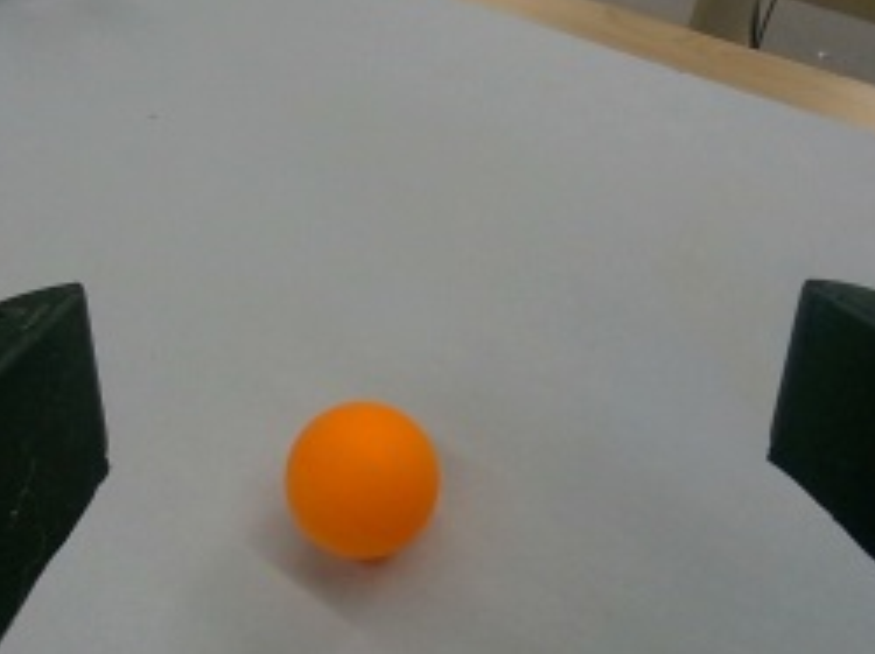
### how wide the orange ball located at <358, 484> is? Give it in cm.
3.8 cm

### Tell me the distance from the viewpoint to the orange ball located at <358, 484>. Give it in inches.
It's roughly 7.2 in from the lens.

